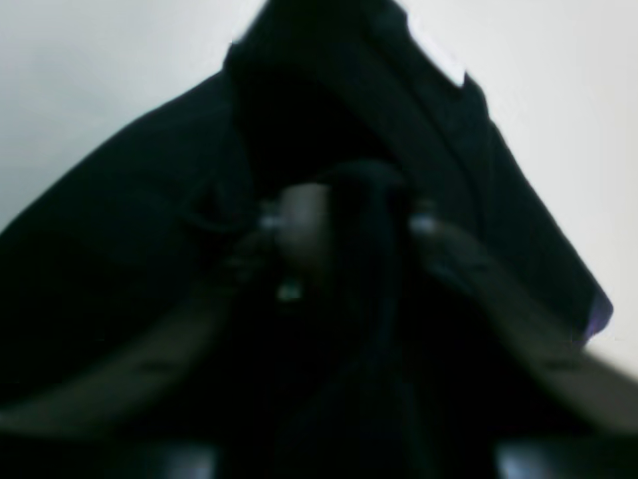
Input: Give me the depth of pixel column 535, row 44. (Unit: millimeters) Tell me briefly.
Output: It's 237 mm away.
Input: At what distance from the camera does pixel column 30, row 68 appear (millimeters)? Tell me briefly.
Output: The depth is 228 mm.
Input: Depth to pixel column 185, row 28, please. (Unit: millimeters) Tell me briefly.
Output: The camera is 235 mm from pixel column 185, row 28.
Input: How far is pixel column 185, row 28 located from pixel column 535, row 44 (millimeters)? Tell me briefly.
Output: Roughly 232 mm.
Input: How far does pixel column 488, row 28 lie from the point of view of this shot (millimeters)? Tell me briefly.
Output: About 239 mm.
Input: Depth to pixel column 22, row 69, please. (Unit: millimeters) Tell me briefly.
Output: That's 228 mm.
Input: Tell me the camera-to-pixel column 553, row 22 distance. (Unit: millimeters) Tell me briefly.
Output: It's 241 mm away.
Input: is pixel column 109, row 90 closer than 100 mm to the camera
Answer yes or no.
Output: No.
